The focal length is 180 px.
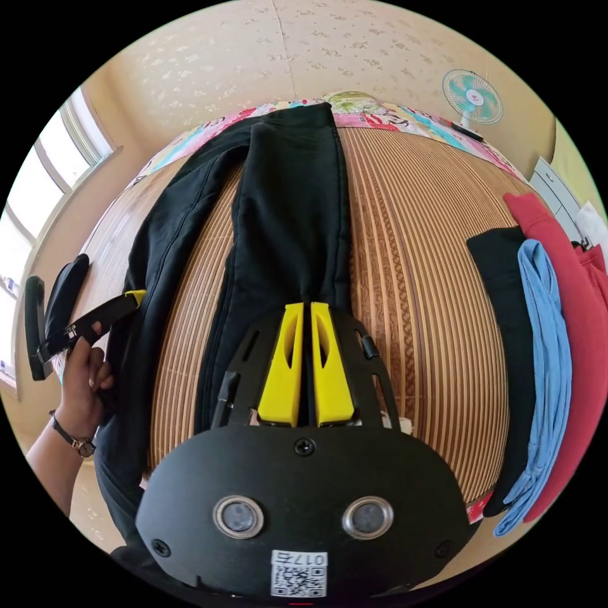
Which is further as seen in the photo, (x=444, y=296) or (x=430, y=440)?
(x=444, y=296)

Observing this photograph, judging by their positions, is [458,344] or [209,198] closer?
[458,344]

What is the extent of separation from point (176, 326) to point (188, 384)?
0.229 feet

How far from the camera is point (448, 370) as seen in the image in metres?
0.126

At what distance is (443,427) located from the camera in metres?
0.108

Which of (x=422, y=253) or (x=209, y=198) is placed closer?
(x=422, y=253)

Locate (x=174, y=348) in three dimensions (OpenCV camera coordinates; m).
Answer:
(-0.145, 0.041, 0.167)

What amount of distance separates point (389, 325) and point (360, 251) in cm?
8.6

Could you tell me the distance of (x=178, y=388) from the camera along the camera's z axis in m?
0.151

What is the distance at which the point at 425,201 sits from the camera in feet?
0.655

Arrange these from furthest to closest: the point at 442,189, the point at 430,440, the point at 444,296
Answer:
the point at 442,189 → the point at 444,296 → the point at 430,440

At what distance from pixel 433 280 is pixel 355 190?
171mm

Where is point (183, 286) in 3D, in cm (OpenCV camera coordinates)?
(-15.3, -3.2, 19.6)

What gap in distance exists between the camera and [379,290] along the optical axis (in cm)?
16.2

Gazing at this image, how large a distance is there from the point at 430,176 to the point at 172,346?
0.492 metres

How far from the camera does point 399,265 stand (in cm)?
16.9

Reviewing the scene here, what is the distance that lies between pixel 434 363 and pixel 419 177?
319mm

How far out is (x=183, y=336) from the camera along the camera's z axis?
17.1 centimetres

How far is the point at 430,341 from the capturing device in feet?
0.452

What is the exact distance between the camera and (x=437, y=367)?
12.9cm

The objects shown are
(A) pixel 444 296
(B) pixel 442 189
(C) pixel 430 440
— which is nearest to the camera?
(C) pixel 430 440

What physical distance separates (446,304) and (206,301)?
256mm

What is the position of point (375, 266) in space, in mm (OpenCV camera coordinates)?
(75, -46, 171)
